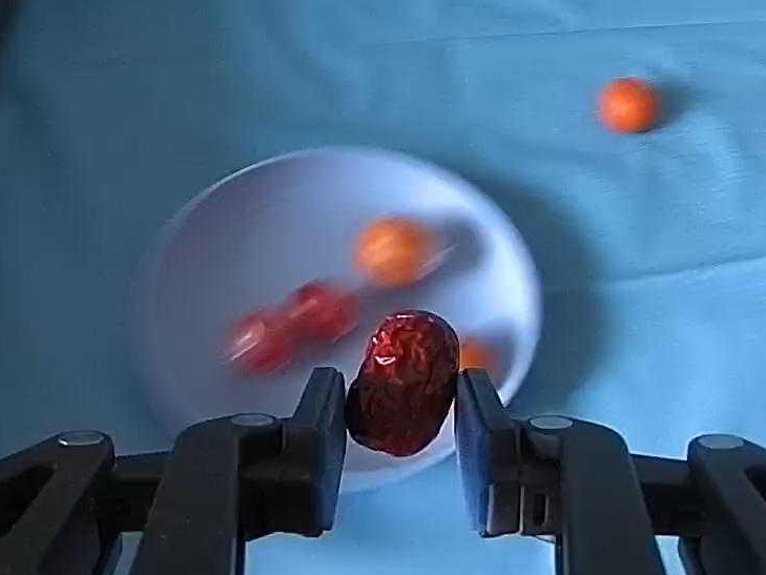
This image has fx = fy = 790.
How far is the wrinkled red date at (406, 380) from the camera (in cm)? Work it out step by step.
Physical size ≈ 2.7 cm
Edge pixels: (378, 450), (434, 315)
Size in pixels = √((434 - 378)² + (450 - 315)²) = 146 px
Depth = focal length · physical size / size in pixels = 790 · 2.7 / 146 = 14.6 cm
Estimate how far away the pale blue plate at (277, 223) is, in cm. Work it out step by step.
Physical size ≈ 20.1 cm
Edge pixels: (140, 299), (534, 263)
Size in pixels = √((534 - 140)² + (299 - 263)²) = 396 px
Depth = focal length · physical size / size in pixels = 790 · 20.1 / 396 = 40.1 cm
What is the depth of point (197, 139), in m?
0.48
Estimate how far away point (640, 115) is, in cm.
48.5
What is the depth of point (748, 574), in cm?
6.8
